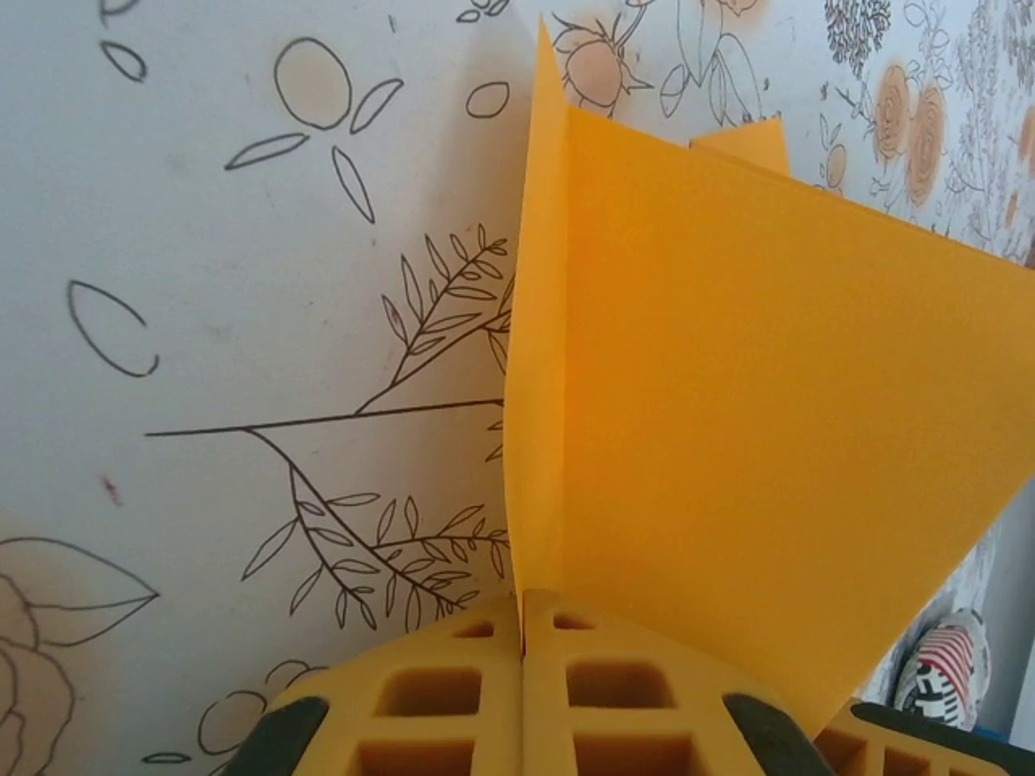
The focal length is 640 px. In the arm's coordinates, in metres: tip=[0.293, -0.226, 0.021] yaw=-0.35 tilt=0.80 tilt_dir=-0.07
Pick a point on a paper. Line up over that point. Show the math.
Paper: at (785, 375)
Where the gripper would land: (466, 591)
Offset right in the picture: about 0.032 m
Offset up in the picture: about 0.035 m
Picture right, in the arm's axes = (cos(yaw), sin(yaw)) = (cos(-0.35), sin(-0.35)) = (0.939, -0.343)
Picture up, in the arm's axes = (-sin(yaw), cos(yaw)) = (0.343, 0.939)
Move = offset right * picture right + offset up * picture up = 0.032 * (0.939, -0.343) + 0.035 * (0.343, 0.939) = (0.042, 0.022) m
Goal = tip + move = (0.293, -0.226) + (0.042, 0.022) = (0.335, -0.204) m
Length of the move = sqrt(0.042^2 + 0.022^2) = 0.047 m
Lined up before the move (within 0.02 m)? 0.047 >= 0.02, so no
